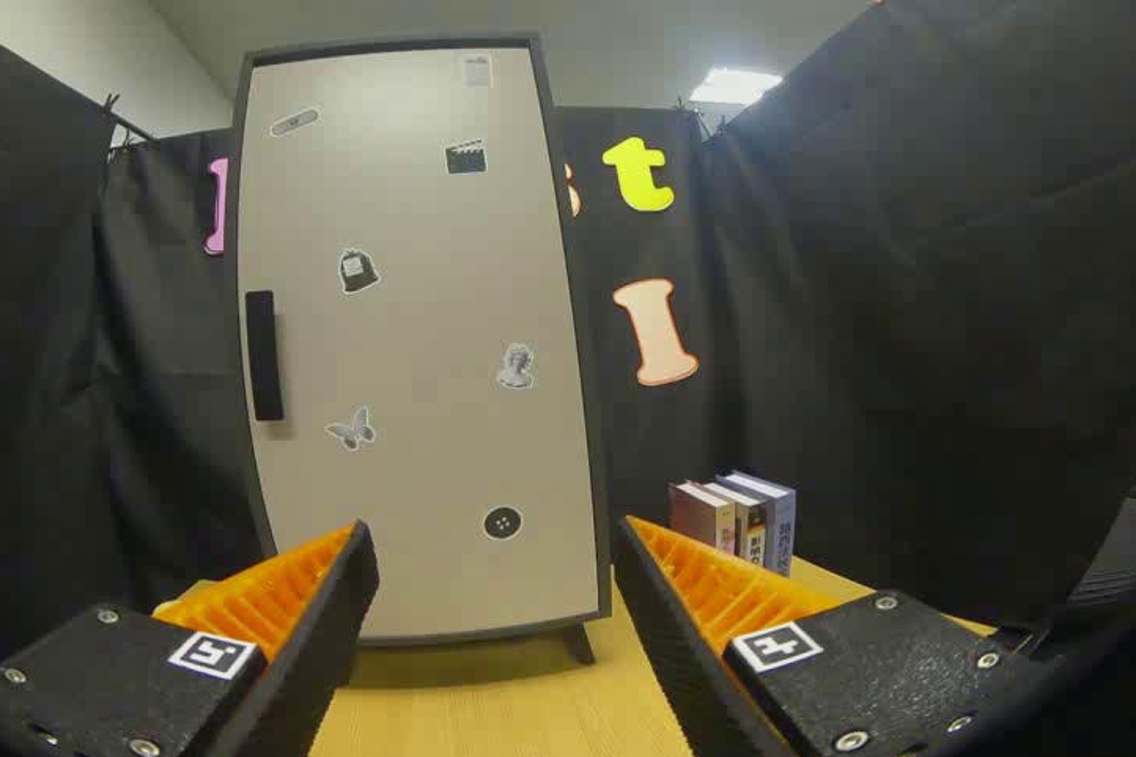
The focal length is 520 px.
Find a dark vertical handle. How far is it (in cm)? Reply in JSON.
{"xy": [263, 356], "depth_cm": 46.0}
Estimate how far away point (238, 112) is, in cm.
51.4
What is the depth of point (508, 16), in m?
2.390
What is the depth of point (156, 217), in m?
1.234
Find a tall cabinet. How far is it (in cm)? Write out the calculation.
Position in the image: (409, 353)
Edge pixels: (243, 356), (576, 328)
Apparent size = √((576 - 243)² + (356 - 328)²) = 334 px
Actual size ≈ 33.3 cm
Distance = focal length × actual size / apparent size = 520 × 33.3 / 334 = 51.8 cm
